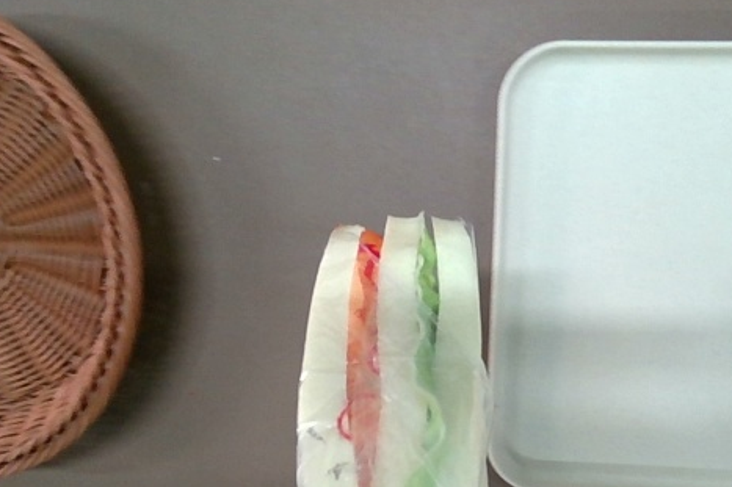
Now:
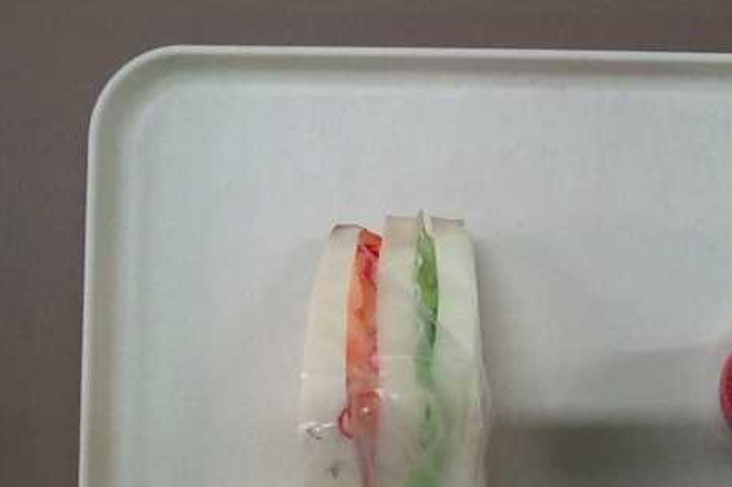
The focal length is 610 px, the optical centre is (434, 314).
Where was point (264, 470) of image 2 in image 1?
[598, 318]
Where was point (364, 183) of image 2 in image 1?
[674, 133]
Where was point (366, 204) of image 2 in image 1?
[674, 147]
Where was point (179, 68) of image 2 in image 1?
[554, 54]
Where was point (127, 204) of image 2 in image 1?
[515, 148]
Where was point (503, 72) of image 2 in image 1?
out of view
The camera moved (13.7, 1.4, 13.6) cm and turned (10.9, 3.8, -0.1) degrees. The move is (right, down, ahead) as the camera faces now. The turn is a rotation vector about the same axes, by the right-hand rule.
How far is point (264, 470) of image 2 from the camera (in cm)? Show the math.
Same point in image 1: (598, 318)
Lens distortion: small
Corrected for the turn = (598, 318) rotated by (-10.9, -3.8, 0.1) degrees = (558, 435)
Shift in x = 558 - 264 = 294 px
Pixels from centre = 558 - 434 = 124 px
Depth = (focal length × move right - pixels from centre × move ahead) / shift = (610 × 13.7 - 124 × 13.6) / 294 = (8357 - 1686.4) / 294 = 6670.6 / 294 = 22.7 cm
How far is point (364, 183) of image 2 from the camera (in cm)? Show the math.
Same point in image 1: (674, 133)
Lens distortion: small
Corrected for the turn = (674, 133) rotated by (-10.9, -3.8, 0.1) degrees = (621, 257)
Shift in x = 621 - 364 = 257 px
Pixels from centre = 621 - 434 = 187 px
Depth = (focal length × move right - pixels from centre × move ahead) / shift = (610 × 13.7 - 187 × 13.6) / 257 = (8357 - 2543.2) / 257 = 5813.8 / 257 = 22.6 cm
